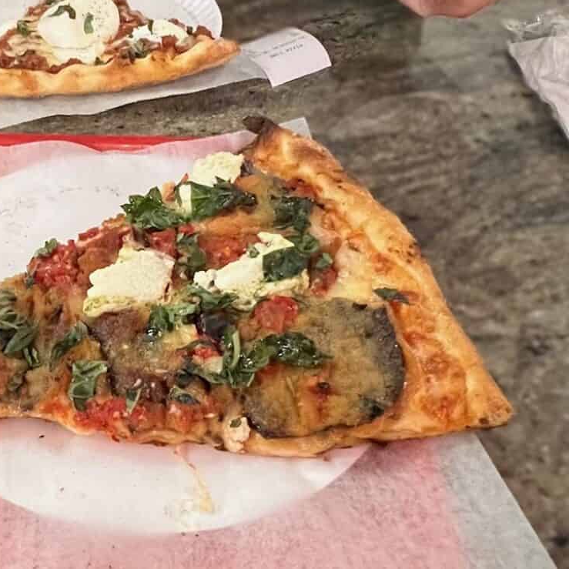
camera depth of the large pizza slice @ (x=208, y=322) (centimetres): 56.5
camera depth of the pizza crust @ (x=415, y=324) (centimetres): 57.0
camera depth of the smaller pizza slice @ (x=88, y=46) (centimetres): 74.5
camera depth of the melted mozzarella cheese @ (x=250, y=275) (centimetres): 58.1
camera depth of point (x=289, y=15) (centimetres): 80.4
